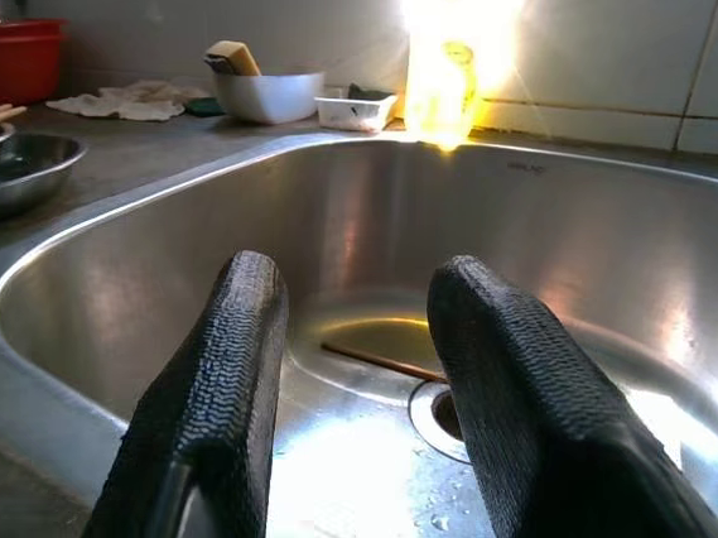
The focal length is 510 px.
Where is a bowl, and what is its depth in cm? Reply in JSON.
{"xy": [265, 99], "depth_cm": 54.4}
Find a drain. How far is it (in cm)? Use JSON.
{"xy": [433, 414], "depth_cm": 43.6}
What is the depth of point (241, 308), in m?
0.07
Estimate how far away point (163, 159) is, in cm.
43.4
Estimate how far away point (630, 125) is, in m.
0.48
